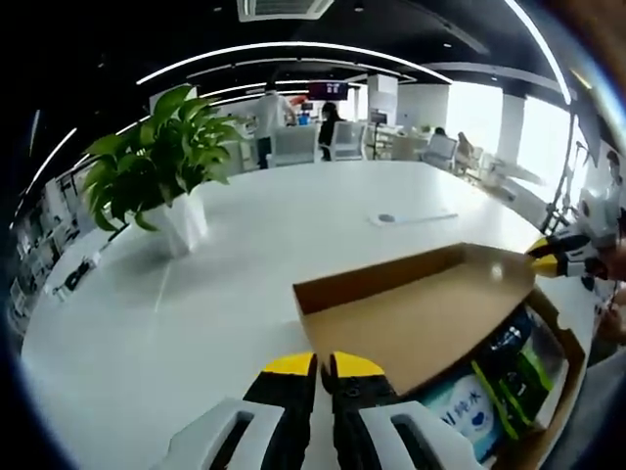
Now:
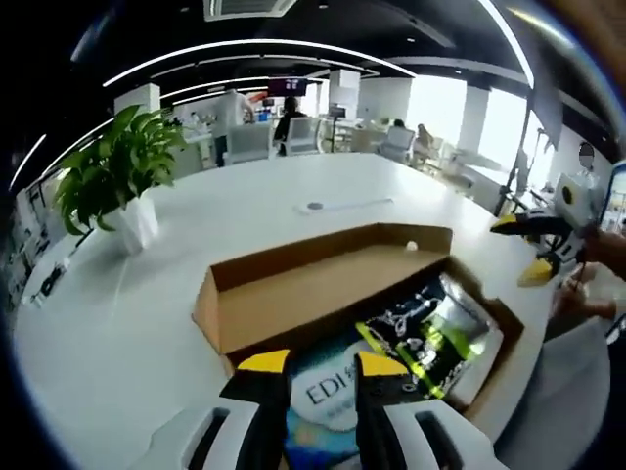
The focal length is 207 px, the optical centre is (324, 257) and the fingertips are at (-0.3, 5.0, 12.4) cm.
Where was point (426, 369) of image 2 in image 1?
[519, 400]
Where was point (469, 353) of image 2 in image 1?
[548, 383]
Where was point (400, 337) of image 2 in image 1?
[502, 371]
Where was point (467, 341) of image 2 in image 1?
[546, 371]
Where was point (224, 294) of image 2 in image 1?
[310, 317]
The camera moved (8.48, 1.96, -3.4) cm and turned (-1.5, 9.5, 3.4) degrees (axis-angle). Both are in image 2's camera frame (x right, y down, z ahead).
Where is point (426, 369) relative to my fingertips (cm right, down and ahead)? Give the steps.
Match in image 1: (519, 400)
Lens distortion: too large to triangulate
Depth by eye ≈ 16.0 cm
Right of the camera ≈ 9.9 cm
Down from the camera ≈ 10.7 cm
From the fingertips = (right, down, depth) − fingertips = (9.9, 10.7, 16.0) − (-0.3, 5.0, 12.4) = (10.2, 5.7, 3.6) cm
Between the fingers? no
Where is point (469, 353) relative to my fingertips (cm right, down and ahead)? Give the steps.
Match in image 1: (548, 383)
Lens distortion: too large to triangulate
Depth by eye ≈ 16.3 cm
Right of the camera ≈ 15.4 cm
Down from the camera ≈ 10.3 cm
From the fingertips = (right, down, depth) − fingertips = (15.4, 10.3, 16.3) − (-0.3, 5.0, 12.4) = (15.7, 5.3, 3.9) cm
Between the fingers? no
